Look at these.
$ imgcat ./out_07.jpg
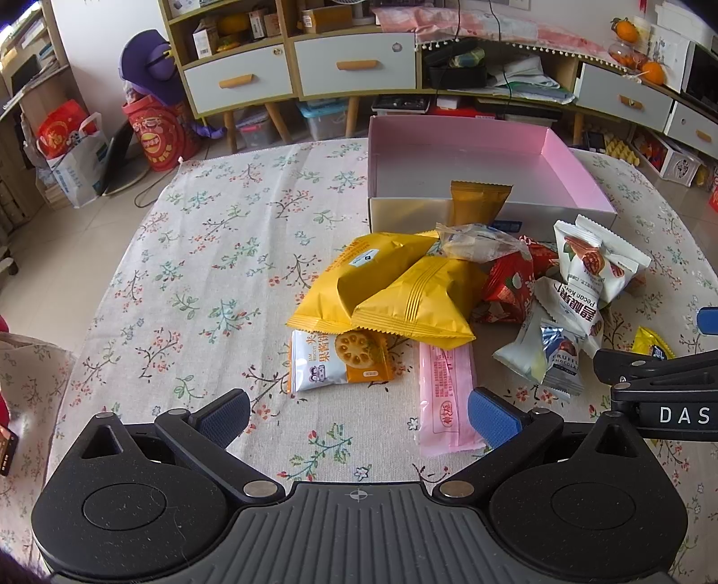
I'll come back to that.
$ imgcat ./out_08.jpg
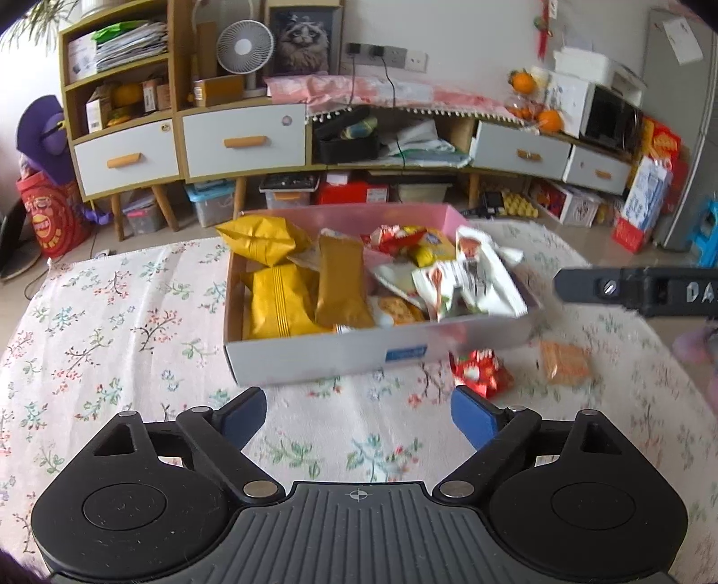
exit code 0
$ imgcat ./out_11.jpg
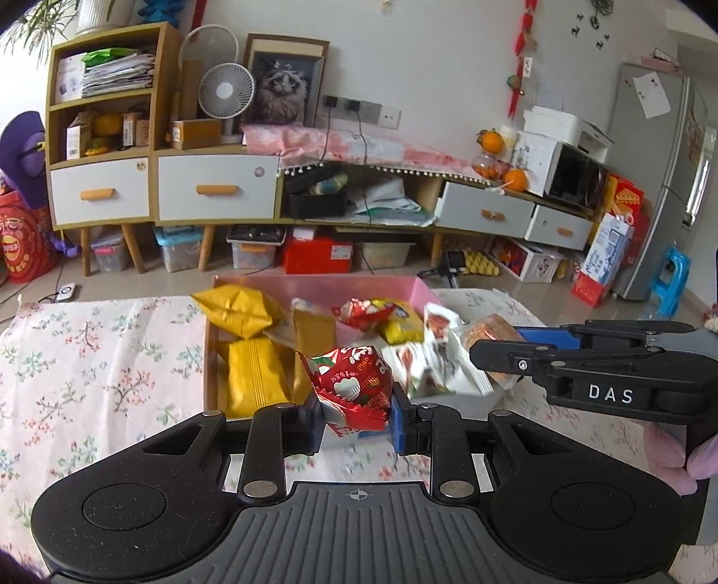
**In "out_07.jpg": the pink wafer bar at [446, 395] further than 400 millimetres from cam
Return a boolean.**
False

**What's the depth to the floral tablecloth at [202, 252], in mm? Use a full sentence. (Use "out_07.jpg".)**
Looking through the camera, the floral tablecloth at [202, 252] is about 334 millimetres away.

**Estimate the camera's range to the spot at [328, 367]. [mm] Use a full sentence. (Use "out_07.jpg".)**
Measured from the camera, the spot at [328, 367] is 232 millimetres away.

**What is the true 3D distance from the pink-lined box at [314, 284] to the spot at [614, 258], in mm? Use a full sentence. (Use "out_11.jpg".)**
As the crow flies, the pink-lined box at [314, 284] to the spot at [614, 258] is 1564 millimetres.

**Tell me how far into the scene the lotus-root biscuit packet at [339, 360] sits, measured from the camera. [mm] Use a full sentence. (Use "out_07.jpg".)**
The z-distance from the camera to the lotus-root biscuit packet at [339, 360] is 233 millimetres.

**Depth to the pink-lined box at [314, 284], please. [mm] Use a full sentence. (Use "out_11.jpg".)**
The distance from the camera to the pink-lined box at [314, 284] is 386 millimetres.

